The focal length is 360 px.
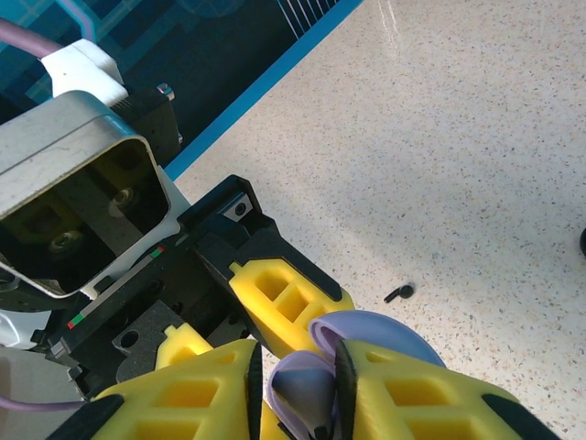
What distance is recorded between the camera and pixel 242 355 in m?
0.079

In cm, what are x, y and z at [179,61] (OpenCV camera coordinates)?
(-20.8, -29.1, 64.1)

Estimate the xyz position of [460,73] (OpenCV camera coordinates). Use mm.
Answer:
(230, -207, 492)

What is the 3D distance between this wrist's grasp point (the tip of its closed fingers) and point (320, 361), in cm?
1.0

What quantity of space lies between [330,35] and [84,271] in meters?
0.701

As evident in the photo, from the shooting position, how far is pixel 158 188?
0.340ft

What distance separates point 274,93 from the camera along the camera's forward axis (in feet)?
2.194

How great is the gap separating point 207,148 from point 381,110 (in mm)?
332

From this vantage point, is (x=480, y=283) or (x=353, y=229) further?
(x=353, y=229)

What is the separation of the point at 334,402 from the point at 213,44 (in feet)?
2.294

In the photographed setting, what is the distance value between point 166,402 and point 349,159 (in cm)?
46.8

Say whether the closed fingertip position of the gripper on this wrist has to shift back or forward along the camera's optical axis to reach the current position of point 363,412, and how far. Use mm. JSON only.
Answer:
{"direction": "back", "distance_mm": 32}

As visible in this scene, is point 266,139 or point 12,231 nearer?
point 12,231

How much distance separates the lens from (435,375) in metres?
0.068

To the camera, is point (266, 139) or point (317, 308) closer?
point (317, 308)

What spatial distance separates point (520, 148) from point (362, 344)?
1.349ft

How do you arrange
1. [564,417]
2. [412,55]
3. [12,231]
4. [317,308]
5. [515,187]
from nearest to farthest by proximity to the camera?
[12,231]
[317,308]
[564,417]
[515,187]
[412,55]

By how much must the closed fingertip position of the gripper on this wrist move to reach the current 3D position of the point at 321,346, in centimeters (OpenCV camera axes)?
(0.7, 0.2, 1.2)

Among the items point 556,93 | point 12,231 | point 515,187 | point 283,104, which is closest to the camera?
point 12,231

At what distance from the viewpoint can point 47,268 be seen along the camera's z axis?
90 millimetres

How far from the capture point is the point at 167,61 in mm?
631

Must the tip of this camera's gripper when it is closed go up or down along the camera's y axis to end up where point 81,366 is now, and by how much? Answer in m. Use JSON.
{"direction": "down", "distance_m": 0.019}

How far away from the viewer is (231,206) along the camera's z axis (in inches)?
6.02

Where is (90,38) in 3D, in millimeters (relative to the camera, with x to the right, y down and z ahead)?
(-318, -289, 553)

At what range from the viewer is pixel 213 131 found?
0.703m

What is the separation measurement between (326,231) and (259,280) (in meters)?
0.342

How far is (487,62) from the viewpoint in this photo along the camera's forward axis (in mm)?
480
